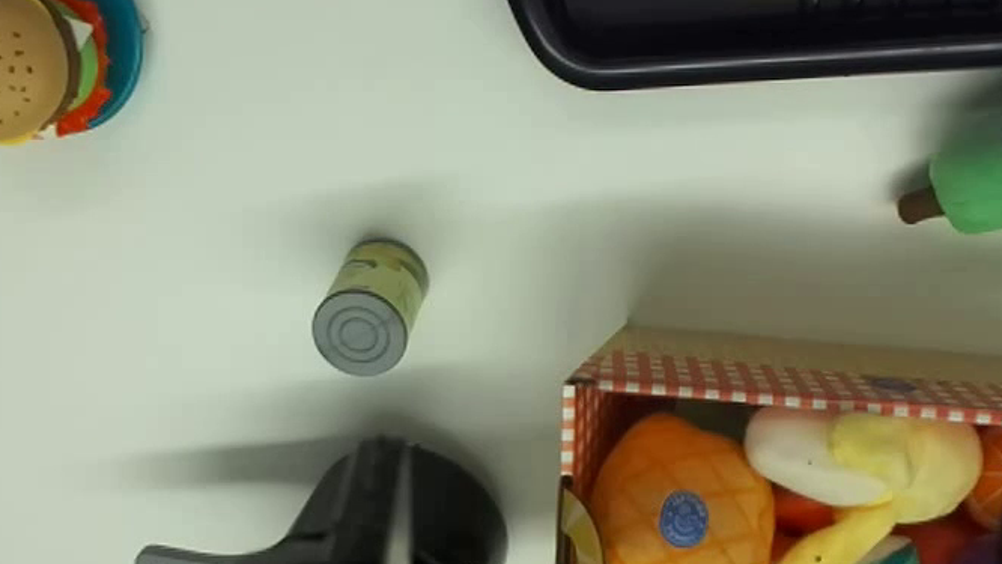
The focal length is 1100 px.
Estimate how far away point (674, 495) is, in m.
0.454
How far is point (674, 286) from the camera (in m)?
0.529
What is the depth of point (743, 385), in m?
0.450
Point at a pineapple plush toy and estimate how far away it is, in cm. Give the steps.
Location: (680, 500)
Edge pixels: (591, 511), (769, 555)
Size in the image = √((769 − 591)² + (555 − 511)²) = 183 px
Physical size ≈ 7.7 cm
Depth = focal length × physical size ÷ size in the image = 1100 × 7.7 ÷ 183 = 46.3 cm
